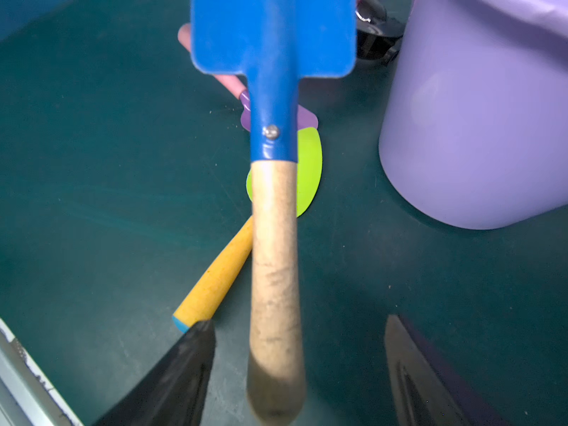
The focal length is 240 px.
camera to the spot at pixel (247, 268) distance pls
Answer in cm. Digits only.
23.1
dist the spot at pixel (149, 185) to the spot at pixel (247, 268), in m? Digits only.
0.152
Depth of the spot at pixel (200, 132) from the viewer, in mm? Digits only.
307
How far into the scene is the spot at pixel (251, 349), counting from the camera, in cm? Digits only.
9.6
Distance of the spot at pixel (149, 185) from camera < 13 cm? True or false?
False.
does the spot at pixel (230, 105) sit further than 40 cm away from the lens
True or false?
False.
